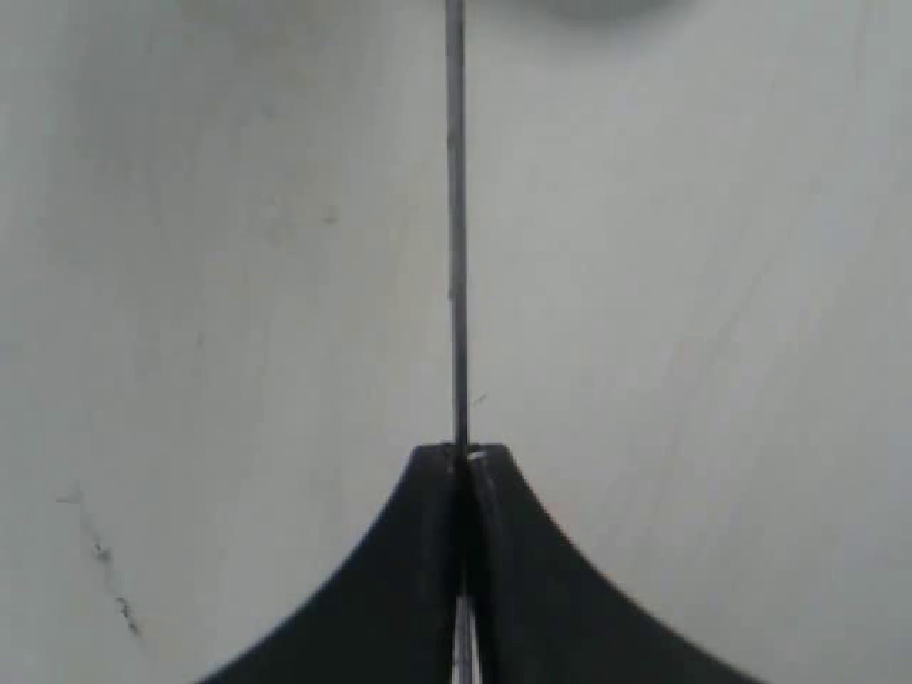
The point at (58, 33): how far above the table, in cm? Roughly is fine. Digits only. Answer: 0
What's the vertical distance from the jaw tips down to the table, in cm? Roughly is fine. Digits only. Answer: 8
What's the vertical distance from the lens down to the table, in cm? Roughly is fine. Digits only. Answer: 18
